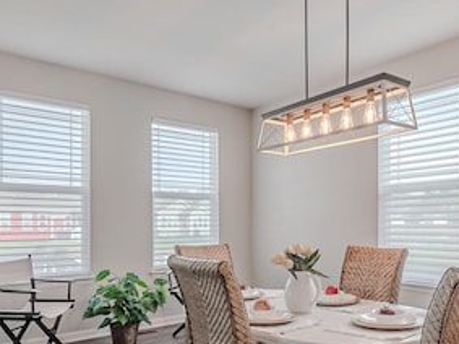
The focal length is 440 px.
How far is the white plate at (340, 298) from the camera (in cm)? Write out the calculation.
Opposite edges: (317, 299), (358, 299)
Physical span: about 23.4 cm
Span in pixels = 358 - 317 = 41 px
Depth = focal length * physical span / span in pixels = 440 * 23.4 / 41 = 251.1 cm
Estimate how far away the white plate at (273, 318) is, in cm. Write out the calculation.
Opposite edges: (248, 318), (292, 317)
Physical span: about 20.8 cm
Span in pixels = sqrt((292 - 248)^2 + (318 - 317)^2) = 44 px
Depth = focal length * physical span / span in pixels = 440 * 20.8 / 44 = 208.0 cm
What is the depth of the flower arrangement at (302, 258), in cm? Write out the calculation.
Opposite edges: (272, 258), (327, 276)
Physical span: about 29.6 cm
Span in pixels = sqrt((327 - 272)^2 + (276 - 258)^2) = 58 px
Depth = focal length * physical span / span in pixels = 440 * 29.6 / 58 = 224.6 cm
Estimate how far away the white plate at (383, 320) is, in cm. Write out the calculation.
Opposite edges: (351, 321), (422, 321)
Physical span: about 31.6 cm
Span in pixels = 422 - 351 = 71 px
Depth = focal length * physical span / span in pixels = 440 * 31.6 / 71 = 195.8 cm
